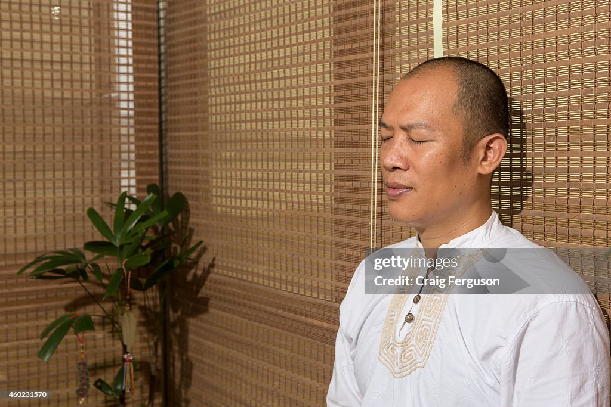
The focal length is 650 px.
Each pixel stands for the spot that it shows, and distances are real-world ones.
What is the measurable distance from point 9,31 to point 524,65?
6.26 ft

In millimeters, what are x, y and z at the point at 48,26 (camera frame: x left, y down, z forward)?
(993, -685, 2510)

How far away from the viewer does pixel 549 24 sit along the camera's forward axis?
142 cm

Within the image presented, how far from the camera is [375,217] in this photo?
1846mm

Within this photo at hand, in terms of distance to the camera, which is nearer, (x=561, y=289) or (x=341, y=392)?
(x=561, y=289)

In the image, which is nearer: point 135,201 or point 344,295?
point 344,295

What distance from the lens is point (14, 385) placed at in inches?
97.6

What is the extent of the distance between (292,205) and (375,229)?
0.40 meters

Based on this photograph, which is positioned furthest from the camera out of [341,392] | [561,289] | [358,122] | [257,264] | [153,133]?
[153,133]

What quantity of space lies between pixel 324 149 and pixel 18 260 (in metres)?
1.32

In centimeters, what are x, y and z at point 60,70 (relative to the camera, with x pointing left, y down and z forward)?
(96, -52, 254)

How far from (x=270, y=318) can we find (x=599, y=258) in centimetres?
120

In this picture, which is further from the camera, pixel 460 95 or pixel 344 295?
pixel 344 295

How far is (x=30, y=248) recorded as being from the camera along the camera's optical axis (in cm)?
252

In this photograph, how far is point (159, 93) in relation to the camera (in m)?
2.80

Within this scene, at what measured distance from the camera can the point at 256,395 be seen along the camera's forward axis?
2340 millimetres

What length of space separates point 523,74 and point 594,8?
20 cm

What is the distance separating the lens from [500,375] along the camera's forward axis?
1.15 meters

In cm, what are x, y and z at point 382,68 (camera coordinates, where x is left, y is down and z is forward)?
(-22, -38, 182)

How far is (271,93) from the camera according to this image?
2205 millimetres

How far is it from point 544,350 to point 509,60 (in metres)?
0.71

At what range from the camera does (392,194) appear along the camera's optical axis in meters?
1.35

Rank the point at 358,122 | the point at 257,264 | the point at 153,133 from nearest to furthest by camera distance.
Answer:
the point at 358,122 → the point at 257,264 → the point at 153,133
